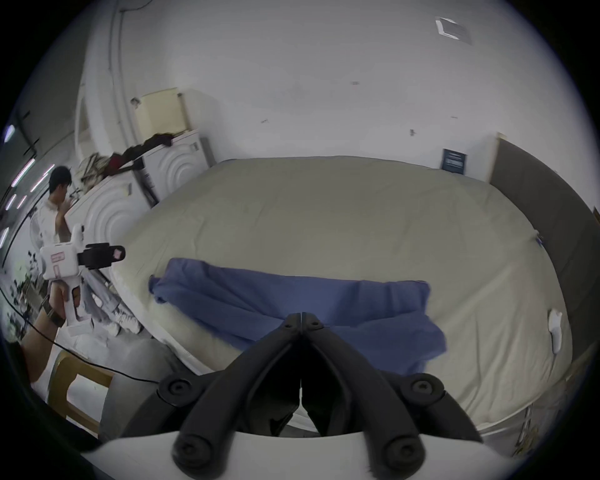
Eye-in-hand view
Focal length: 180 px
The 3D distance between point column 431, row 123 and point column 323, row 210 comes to 92.6 cm.
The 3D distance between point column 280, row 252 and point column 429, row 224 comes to 45.8 cm.
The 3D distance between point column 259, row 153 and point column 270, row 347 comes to 142.7 cm.
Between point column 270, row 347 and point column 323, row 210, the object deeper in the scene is point column 323, row 210.
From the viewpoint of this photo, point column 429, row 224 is 45.6 cm away.
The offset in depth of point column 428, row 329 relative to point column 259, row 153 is -104.2 cm.
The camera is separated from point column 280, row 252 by 45.1 cm.
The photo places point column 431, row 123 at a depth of 70.2 cm.
